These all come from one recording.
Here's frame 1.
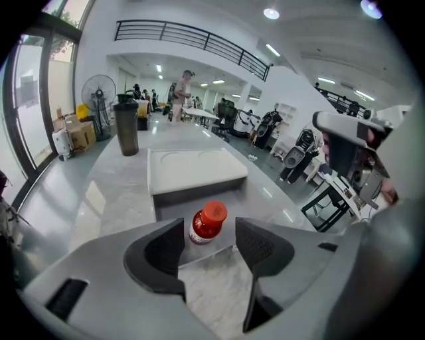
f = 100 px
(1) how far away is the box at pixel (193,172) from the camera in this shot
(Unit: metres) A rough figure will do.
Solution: 0.2
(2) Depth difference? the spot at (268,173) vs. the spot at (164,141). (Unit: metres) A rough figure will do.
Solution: 1.7
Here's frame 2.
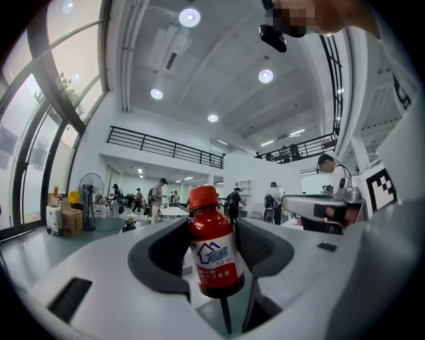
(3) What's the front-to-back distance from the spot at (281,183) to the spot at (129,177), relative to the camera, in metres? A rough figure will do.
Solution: 2.9
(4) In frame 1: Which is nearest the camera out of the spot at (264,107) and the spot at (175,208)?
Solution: spot at (175,208)
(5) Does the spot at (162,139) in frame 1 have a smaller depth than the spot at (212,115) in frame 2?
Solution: yes
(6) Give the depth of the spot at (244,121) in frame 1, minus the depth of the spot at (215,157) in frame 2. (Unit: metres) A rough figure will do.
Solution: -3.0
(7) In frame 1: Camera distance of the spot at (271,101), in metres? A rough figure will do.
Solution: 3.4
